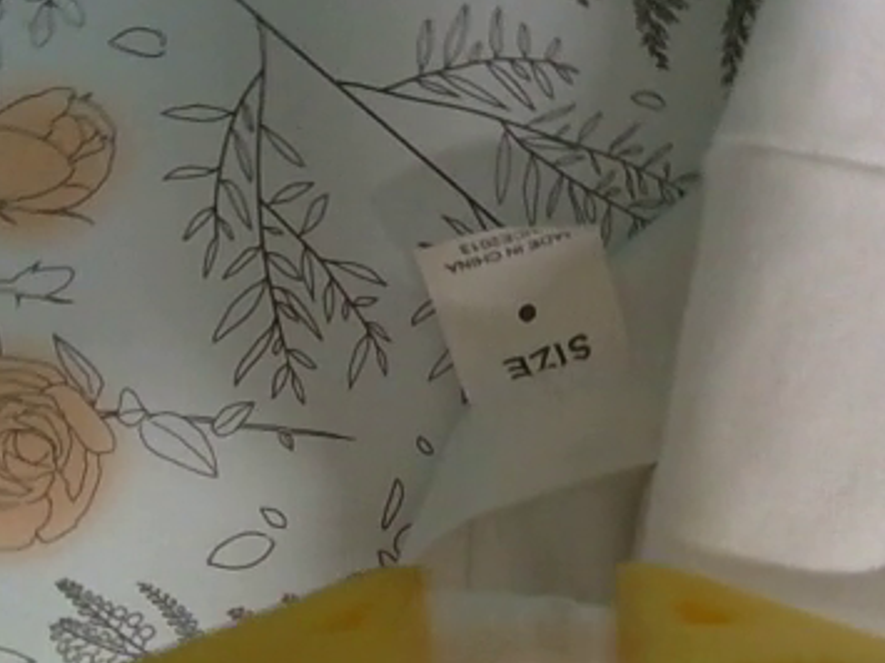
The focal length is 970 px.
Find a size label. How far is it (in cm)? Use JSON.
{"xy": [527, 297], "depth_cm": 13.9}
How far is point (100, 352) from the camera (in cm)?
13.0
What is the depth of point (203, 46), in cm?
13.2
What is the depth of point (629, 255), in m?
0.14
